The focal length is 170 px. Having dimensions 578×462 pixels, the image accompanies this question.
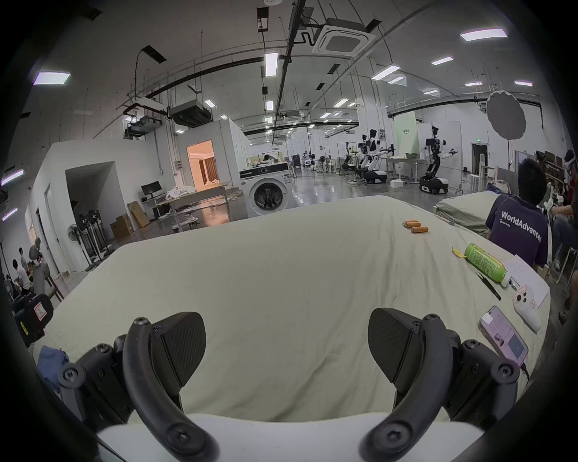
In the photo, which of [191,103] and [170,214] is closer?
[191,103]

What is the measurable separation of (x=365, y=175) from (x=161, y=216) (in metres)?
6.526

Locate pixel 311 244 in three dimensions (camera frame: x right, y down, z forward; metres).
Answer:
(0.074, 0.046, 0.576)

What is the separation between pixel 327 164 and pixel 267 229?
7.386 metres

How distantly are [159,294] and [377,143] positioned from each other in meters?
5.180

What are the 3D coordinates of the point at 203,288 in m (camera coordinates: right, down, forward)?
(-0.242, 0.162, 0.428)

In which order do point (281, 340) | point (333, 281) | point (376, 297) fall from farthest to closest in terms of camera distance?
1. point (333, 281)
2. point (376, 297)
3. point (281, 340)

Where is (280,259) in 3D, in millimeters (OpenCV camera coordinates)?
(-27, 86, 523)

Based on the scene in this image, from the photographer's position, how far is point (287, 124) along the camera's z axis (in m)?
7.125

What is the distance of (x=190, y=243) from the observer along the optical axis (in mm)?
768

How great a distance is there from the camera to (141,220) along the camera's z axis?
13.413 feet

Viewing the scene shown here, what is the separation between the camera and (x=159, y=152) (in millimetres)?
4831

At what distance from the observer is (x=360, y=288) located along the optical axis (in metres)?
0.351

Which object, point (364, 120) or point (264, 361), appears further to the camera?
point (364, 120)

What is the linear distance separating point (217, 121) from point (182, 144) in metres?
1.747

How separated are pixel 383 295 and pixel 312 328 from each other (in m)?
0.166

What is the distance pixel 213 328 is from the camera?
30.4 centimetres

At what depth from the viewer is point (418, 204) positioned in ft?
7.955

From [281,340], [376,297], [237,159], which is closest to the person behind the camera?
[281,340]

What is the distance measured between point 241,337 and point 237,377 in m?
0.083

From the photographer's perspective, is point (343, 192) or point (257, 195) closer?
point (257, 195)

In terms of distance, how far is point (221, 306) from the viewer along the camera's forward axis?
363 mm

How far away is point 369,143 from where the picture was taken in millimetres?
4155
